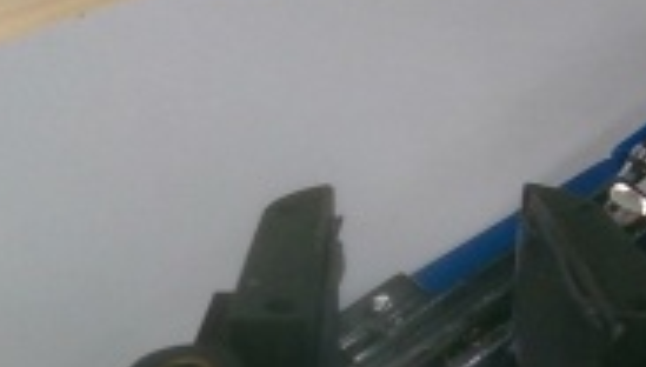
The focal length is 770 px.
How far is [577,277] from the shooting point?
0.082 m

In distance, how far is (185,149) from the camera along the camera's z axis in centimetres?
22.2

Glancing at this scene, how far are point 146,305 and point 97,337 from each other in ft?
0.043

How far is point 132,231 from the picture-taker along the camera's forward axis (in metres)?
0.198

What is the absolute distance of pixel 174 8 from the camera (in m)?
0.282

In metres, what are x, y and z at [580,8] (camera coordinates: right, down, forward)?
(0.099, -0.067, 0.293)

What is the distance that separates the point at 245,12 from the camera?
281 millimetres

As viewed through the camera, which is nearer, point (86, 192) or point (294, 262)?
point (294, 262)

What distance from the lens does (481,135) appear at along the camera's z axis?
0.759 feet

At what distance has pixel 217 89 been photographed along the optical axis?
0.805ft

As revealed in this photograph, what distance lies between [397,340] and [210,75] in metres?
0.142

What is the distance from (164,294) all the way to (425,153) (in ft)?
0.286

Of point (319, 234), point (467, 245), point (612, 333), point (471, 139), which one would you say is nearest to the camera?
point (612, 333)

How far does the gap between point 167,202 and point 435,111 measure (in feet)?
0.291

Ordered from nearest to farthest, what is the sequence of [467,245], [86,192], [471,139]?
1. [467,245]
2. [86,192]
3. [471,139]

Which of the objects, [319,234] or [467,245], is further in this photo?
[467,245]

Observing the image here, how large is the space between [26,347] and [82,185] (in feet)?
0.176

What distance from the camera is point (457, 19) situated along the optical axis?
11.17 inches

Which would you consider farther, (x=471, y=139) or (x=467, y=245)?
(x=471, y=139)

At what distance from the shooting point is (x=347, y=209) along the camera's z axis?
20.6cm

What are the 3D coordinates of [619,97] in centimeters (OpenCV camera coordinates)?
(9.8, -2.8, 25.0)

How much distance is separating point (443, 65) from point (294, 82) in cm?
5.2

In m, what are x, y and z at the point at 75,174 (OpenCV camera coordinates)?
(-0.068, -0.002, 0.213)
